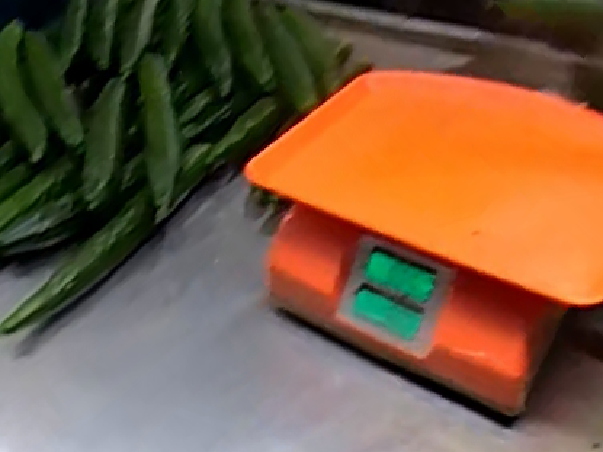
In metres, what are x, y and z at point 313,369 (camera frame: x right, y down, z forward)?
(0.010, 0.118, 0.684)

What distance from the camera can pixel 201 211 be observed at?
2.735 feet

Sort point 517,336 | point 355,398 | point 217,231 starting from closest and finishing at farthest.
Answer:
point 517,336 → point 355,398 → point 217,231

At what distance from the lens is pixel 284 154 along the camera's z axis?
69.4cm

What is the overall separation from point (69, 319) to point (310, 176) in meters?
0.246

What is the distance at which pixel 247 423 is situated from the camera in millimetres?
637

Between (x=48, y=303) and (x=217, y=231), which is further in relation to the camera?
(x=217, y=231)

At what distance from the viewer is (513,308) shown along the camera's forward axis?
588mm

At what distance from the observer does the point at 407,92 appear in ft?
2.345

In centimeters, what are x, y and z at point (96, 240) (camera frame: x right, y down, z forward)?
(-18.6, 1.3, 76.3)

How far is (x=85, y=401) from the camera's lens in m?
0.660

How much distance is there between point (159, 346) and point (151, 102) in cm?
28.5

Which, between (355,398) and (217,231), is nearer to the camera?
(355,398)

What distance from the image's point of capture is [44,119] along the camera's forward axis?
0.826 m

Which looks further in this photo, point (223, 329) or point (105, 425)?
point (223, 329)

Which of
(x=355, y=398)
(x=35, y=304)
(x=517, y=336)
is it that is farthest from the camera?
(x=35, y=304)

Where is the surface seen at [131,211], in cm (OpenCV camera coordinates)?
(-15.8, -1.3, 78.2)

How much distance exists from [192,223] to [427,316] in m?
0.292

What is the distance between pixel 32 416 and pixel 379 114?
371mm

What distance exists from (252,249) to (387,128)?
0.609 ft

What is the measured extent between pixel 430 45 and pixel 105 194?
46.3 centimetres

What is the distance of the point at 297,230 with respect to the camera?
2.218 feet

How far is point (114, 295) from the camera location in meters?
0.755
